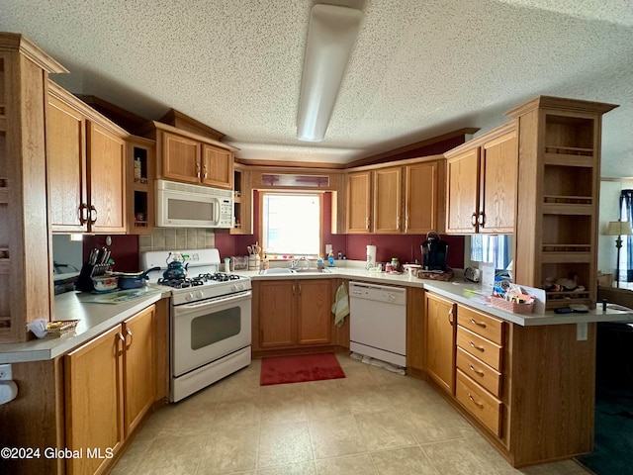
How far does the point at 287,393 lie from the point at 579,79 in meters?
3.21

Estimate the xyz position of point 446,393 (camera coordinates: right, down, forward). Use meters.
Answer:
(1.09, 1.30, 2.24)

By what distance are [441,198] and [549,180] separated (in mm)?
1078

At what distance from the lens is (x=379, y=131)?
109 inches

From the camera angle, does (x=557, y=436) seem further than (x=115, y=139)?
No

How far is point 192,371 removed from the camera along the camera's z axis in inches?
87.8

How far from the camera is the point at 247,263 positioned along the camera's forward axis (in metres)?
3.41

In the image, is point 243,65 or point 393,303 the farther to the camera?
point 393,303

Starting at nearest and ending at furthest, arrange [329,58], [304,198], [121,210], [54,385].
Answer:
[54,385], [329,58], [121,210], [304,198]

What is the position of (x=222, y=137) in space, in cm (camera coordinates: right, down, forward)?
(-103, -110, 293)

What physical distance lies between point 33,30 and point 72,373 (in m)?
1.75

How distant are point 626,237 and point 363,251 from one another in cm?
539

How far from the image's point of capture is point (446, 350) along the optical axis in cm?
222

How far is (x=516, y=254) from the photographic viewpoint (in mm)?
1772

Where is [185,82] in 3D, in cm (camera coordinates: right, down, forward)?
(-93, -109, 189)

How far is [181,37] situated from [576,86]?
8.62ft

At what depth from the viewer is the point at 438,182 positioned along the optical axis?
280 cm

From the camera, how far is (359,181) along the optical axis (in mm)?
3379

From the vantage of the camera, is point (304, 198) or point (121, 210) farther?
point (304, 198)

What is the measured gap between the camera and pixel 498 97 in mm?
2068

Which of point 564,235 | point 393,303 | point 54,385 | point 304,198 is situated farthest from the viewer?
point 304,198

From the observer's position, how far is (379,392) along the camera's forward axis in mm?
2346

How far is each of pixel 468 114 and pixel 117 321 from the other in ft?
10.1
